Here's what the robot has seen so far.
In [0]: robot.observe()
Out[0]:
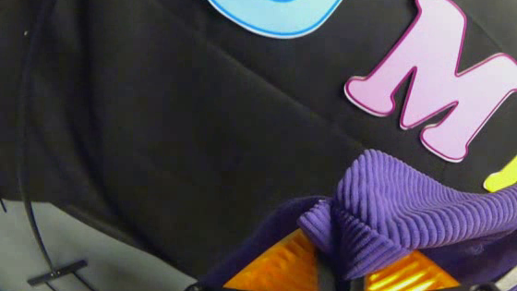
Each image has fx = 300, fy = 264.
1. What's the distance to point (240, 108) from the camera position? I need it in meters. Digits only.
0.576
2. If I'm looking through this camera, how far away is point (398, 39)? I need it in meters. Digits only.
0.459
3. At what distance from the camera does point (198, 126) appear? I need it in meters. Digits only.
0.617
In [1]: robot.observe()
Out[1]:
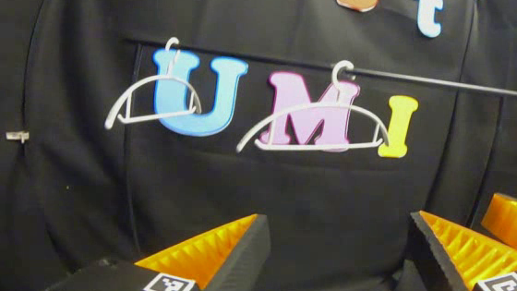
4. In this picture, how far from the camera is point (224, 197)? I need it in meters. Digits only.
1.131
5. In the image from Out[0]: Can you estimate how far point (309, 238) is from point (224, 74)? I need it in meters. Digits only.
0.478
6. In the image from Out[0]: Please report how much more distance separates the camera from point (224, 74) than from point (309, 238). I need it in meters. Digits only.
0.428
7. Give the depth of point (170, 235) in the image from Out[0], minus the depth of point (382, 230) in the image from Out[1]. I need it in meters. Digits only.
-0.408
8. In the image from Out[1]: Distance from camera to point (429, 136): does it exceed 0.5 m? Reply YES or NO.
YES
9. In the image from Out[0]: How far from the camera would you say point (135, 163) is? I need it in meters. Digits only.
0.722
